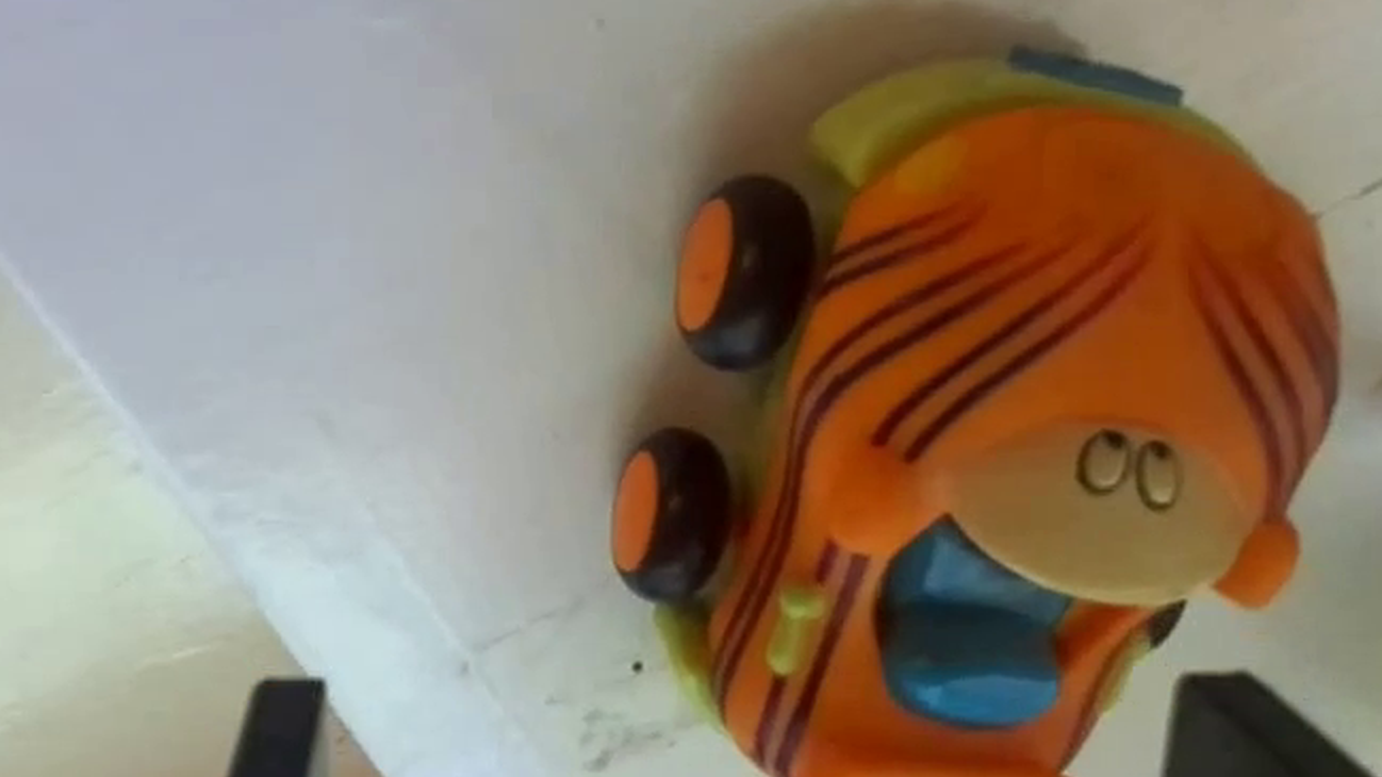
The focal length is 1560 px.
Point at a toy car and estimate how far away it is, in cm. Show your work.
Position in the image: (1053, 339)
Edges: (770, 409), (1297, 548)
Size in pixels = sqrt((1297 - 770)**2 + (548 - 409)**2) = 545 px
Real size ~ 7.5 cm
Distance from the camera = focal length * real size / size in pixels = 1560 * 7.5 / 545 = 21.5 cm
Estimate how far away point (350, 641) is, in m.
0.280
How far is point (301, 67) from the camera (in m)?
0.227
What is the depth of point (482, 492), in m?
0.268
